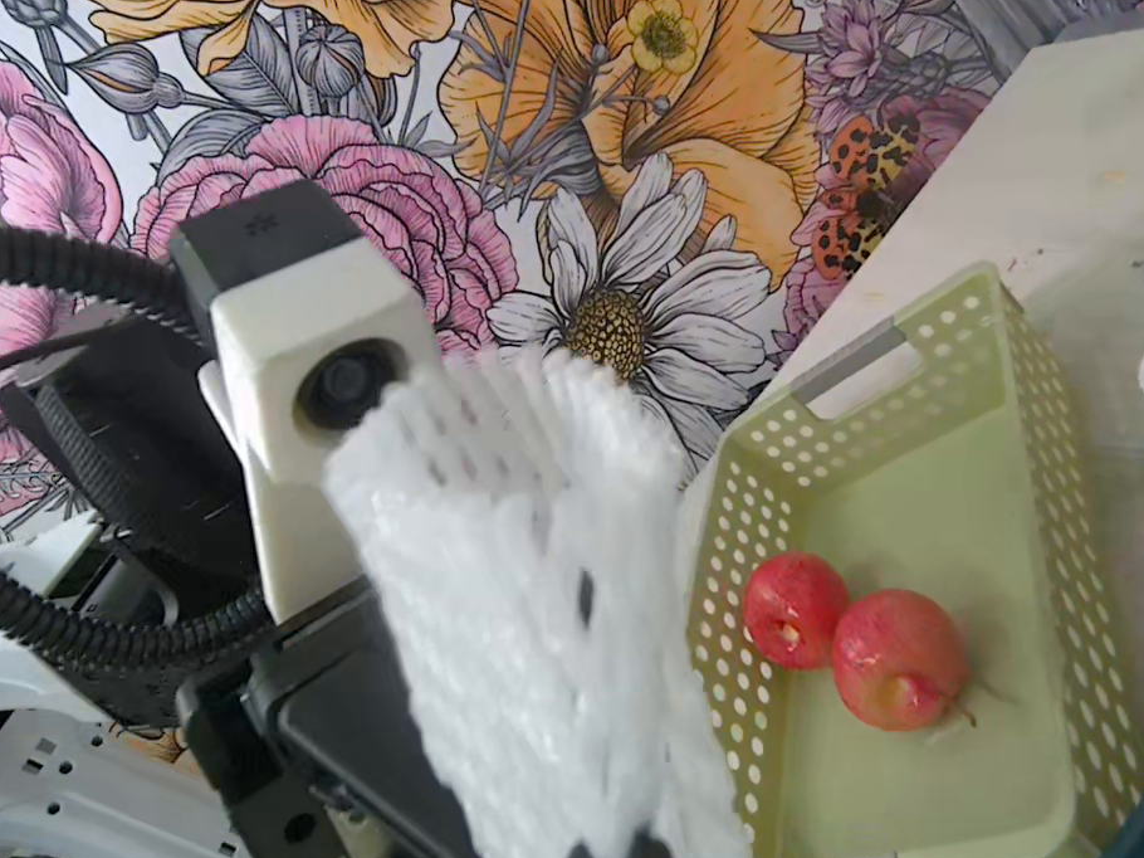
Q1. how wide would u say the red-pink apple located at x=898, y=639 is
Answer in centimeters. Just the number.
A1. 6.0

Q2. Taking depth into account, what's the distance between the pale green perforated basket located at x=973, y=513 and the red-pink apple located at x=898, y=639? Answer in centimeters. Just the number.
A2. 11.1

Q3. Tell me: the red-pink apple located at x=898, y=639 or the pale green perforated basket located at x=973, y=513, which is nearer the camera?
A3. red-pink apple

